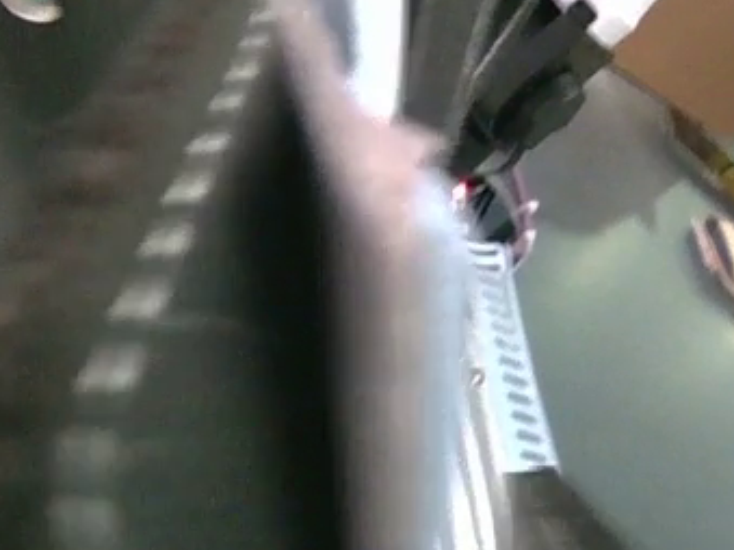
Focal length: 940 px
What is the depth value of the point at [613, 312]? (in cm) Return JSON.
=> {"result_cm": 61.8}
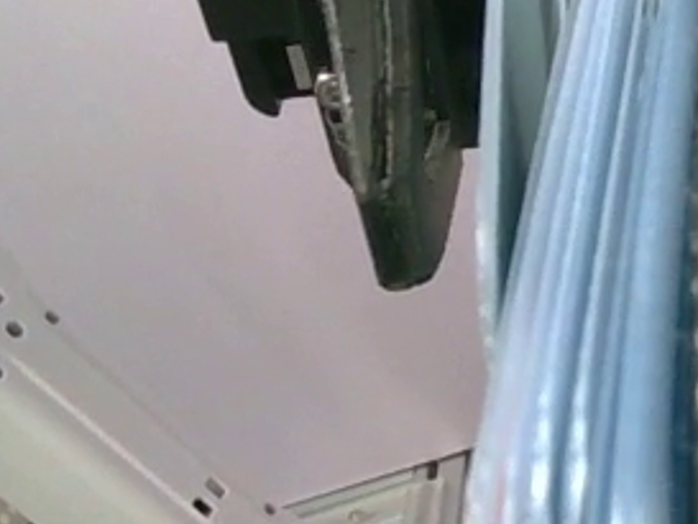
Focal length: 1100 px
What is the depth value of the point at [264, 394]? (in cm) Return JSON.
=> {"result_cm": 79.4}
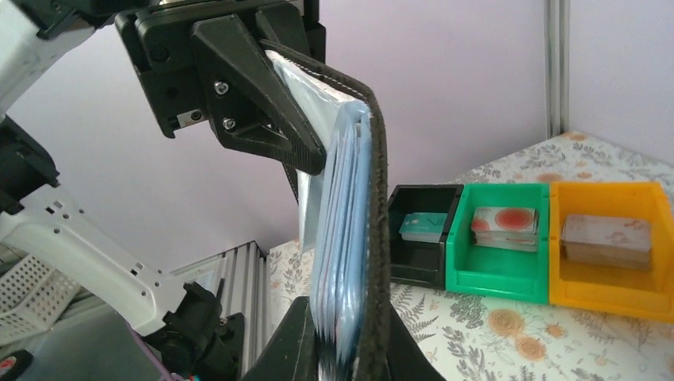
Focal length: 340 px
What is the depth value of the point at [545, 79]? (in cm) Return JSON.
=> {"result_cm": 71.1}
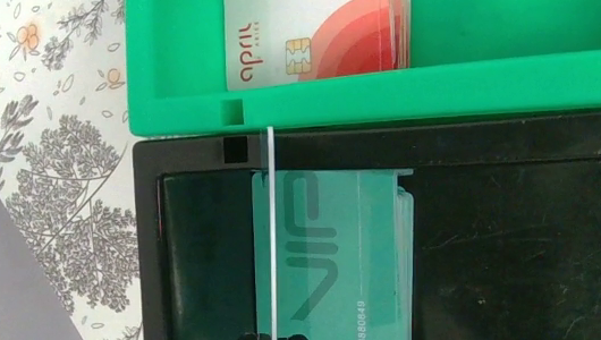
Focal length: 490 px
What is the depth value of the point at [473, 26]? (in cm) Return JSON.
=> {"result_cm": 17.7}
